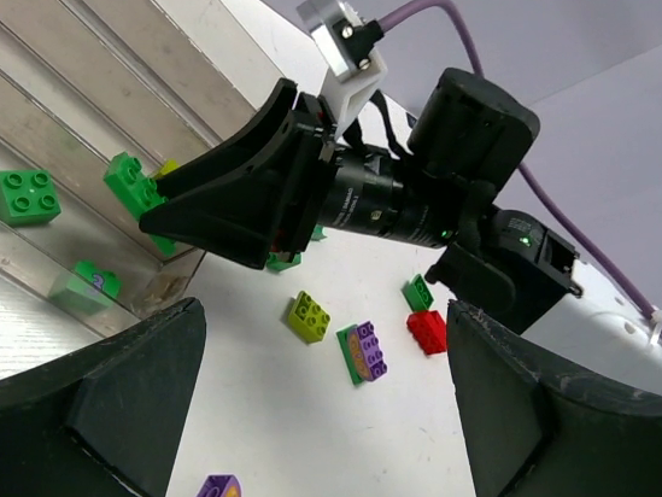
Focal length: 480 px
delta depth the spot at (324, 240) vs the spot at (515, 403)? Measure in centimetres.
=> 49.2
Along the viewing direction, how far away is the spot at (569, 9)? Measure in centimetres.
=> 69.6
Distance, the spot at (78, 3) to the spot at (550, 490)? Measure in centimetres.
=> 49.2
